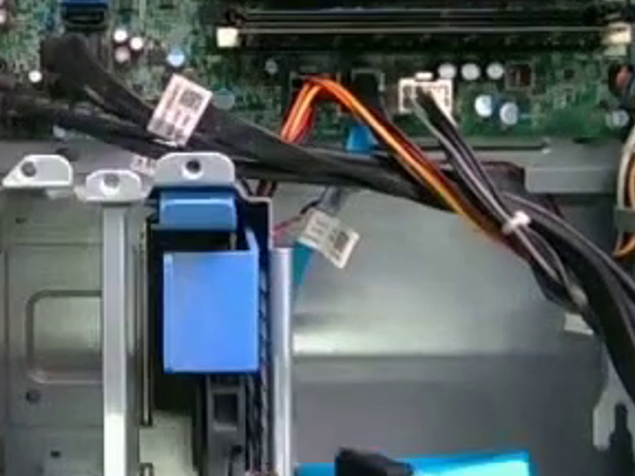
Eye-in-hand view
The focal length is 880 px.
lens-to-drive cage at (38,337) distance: 33.6 cm.
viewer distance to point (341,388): 35.9 cm.
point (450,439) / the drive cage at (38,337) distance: 16.9 cm.
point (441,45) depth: 33.0 cm.
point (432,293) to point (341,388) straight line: 5.3 cm.
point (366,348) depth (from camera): 36.0 cm.
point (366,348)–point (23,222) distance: 14.5 cm.
